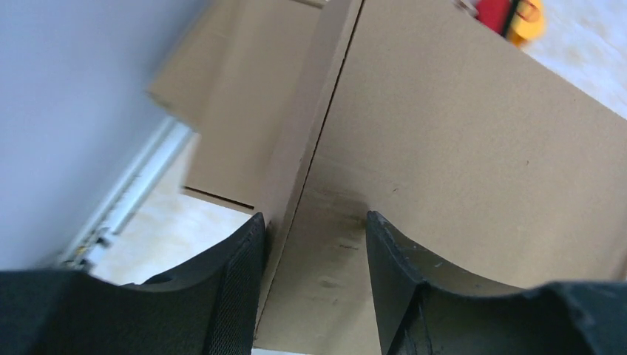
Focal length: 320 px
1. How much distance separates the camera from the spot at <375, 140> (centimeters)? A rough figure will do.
15 centimeters.
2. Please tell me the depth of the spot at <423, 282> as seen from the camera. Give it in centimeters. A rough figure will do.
7 centimeters.
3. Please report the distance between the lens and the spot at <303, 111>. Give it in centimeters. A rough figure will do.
16 centimeters.
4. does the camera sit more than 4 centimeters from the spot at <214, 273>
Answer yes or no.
Yes.
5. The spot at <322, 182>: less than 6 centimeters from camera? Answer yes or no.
No.
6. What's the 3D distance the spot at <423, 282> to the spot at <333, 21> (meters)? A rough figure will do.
0.12 meters.
